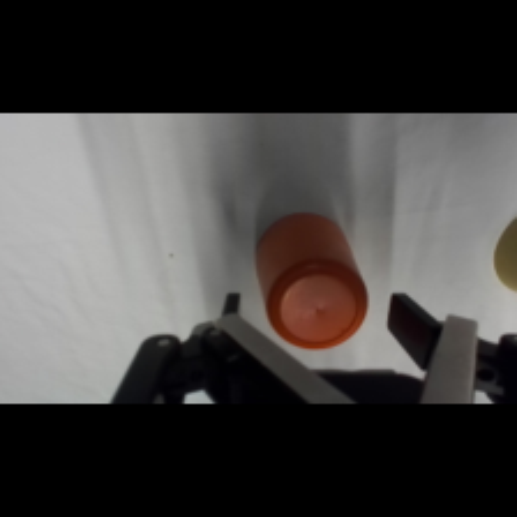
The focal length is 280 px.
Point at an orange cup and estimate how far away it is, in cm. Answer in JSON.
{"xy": [315, 294], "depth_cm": 15.3}
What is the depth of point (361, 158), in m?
0.204
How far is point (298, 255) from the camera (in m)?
0.158
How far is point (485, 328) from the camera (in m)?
0.243
